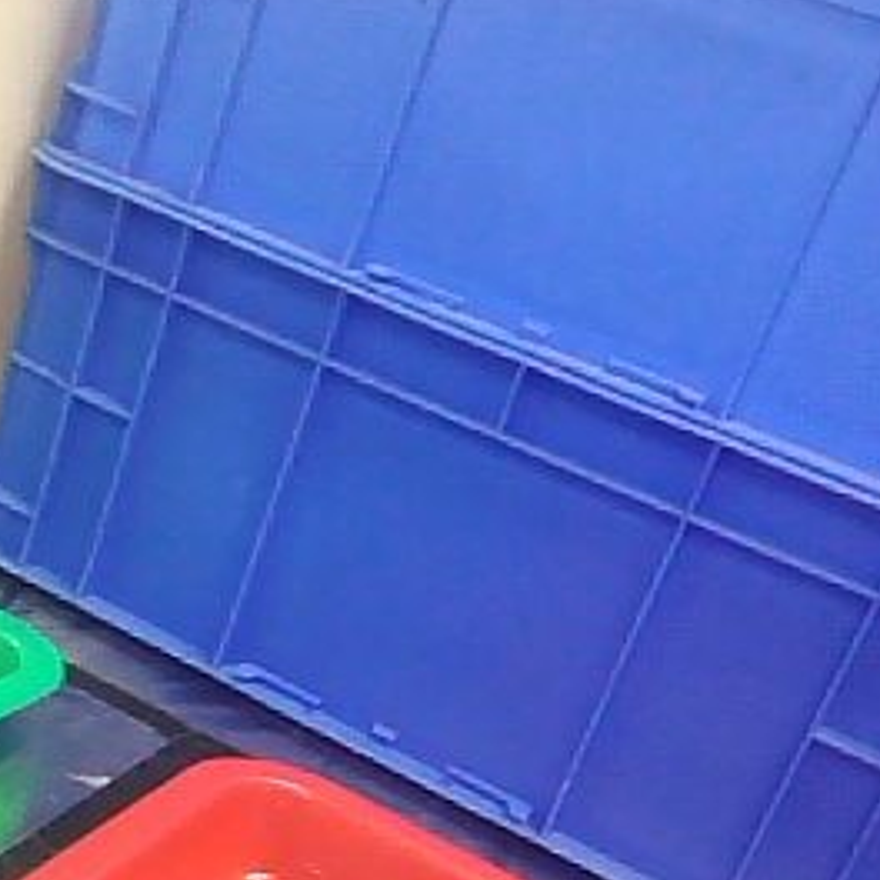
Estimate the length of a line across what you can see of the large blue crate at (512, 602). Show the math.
Actual span ~ 16.1 cm
Edges: (433, 787), (608, 379)
Span in pixels = sqrt((608 - 433)**2 + (787 - 379)**2) = 444 px
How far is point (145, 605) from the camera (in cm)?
64.1
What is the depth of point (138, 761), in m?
0.565
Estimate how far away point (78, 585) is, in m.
0.649
